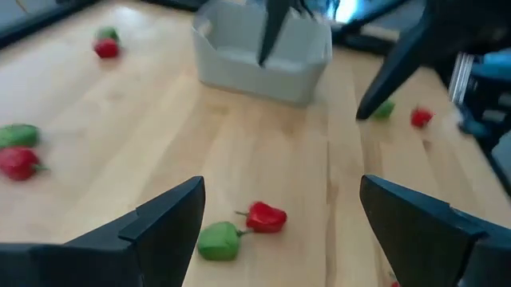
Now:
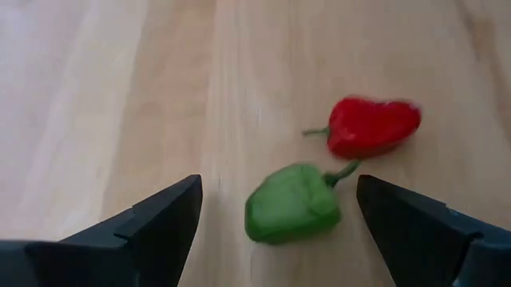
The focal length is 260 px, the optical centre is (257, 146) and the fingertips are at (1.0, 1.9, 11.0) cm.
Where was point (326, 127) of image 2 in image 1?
[247, 213]
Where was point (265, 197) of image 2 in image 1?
[209, 231]
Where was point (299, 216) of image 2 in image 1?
[220, 242]
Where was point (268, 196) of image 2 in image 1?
[210, 231]
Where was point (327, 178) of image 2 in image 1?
[238, 232]
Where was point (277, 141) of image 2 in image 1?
[222, 212]
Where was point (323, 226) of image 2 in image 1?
[229, 251]
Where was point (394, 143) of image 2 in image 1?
[273, 228]
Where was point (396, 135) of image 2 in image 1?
[273, 223]
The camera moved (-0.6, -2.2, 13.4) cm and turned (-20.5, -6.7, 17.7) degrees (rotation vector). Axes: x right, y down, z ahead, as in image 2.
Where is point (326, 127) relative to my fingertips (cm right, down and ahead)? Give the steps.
Same point in image 1: (247, 213)
Lens distortion: small
With the camera's turn undone = (247, 213) rotated by (20.5, 6.7, -17.7) degrees = (283, 115)
Disparity in x = 283 - 326 = -43 px
Pixels from centre = 283 - 257 = 26 px
Depth = (focal length * move right - pixels from centre * move ahead) / disparity = (260 * (-0.6) - 26 * 13.4) / (-43) = (-156 - 348.4) / (-43) = -504.4 / (-43) = 11.7 cm
Right of the camera = (x - centre x) * depth / focal length = (326 - 257) * 11.7 / 260 = 3.1 cm
Down from the camera = (y - centre y) * depth / focal length = (127 - 146) * 11.7 / 260 = -0.9 cm
From the fingertips = (right, down, depth) - fingertips = (3.1, -0.9, 11.7) - (1.0, 1.9, 11.0) = (2.1, -2.8, 0.7) cm
If I closed now, would that point be between the fingertips? no
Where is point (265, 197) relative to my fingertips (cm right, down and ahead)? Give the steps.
Same point in image 1: (209, 231)
Lens distortion: small
With the camera's turn undone = (209, 231) rotated by (20.5, 6.7, -17.7) degrees = (254, 141)
Disparity in y = 141 - 197 = -56 px
Pixels from centre = 141 - 146 = -5 px
Depth = (focal length * move down - pixels from centre * move ahead) / disparity = (260 * (-2.2) - (-5) * 13.4) / (-56) = (-572 - (-67)) / (-56) = -505 / (-56) = 9.0 cm
Right of the camera = (x - centre x) * depth / focal length = (265 - 257) * 9.0 / 260 = 0.3 cm
Down from the camera = (y - centre y) * depth / focal length = (197 - 146) * 9.0 / 260 = 1.8 cm
From the fingertips = (right, down, depth) - fingertips = (0.3, 1.8, 9.0) - (1.0, 1.9, 11.0) = (-0.7, -0.1, -2.0) cm
If I closed now, would that point be between the fingertips? yes
